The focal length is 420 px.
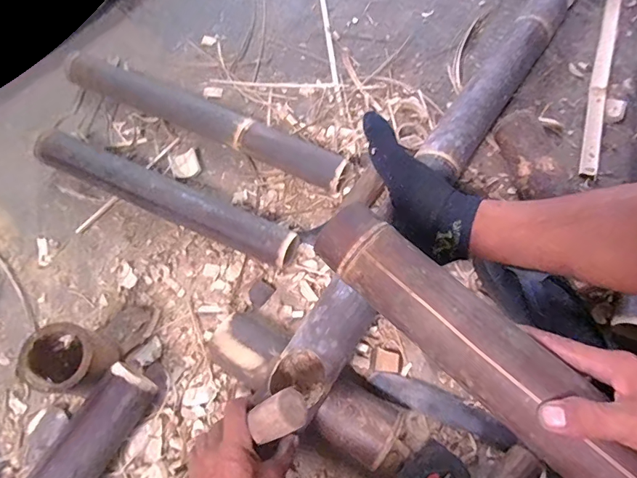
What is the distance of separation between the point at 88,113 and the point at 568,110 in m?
0.95

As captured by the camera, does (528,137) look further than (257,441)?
Yes

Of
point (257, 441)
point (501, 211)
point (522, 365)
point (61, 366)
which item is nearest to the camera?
point (522, 365)

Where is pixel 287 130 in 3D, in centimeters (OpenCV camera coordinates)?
(-6.1, -21.1, 81.9)

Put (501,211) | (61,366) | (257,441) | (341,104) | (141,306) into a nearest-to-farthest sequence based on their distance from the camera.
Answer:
(257,441) < (501,211) < (61,366) < (141,306) < (341,104)

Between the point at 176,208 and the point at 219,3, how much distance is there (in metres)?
0.59

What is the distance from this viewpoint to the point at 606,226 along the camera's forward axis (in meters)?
0.40

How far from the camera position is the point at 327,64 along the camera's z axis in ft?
2.92

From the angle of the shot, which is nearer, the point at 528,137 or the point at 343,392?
the point at 343,392

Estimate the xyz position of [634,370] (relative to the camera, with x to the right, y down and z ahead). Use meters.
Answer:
(0.227, 0.094, 0.303)

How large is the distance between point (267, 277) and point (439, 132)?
14.70 inches

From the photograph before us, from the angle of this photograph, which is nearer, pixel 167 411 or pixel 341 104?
pixel 167 411

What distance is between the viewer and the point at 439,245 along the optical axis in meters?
0.55

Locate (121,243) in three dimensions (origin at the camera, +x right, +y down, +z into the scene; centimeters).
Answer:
(-33.3, 0.8, 71.3)

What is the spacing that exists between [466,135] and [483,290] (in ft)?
0.84

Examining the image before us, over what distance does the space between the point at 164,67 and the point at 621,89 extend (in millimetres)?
940

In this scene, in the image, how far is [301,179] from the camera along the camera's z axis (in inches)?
30.09

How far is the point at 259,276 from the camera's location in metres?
0.68

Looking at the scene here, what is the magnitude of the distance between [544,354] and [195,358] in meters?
0.48

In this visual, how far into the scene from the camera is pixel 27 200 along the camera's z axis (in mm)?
756

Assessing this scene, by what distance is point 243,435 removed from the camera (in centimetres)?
44.2

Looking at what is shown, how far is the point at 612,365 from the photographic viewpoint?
0.31 metres

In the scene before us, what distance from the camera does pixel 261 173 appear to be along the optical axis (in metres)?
0.77
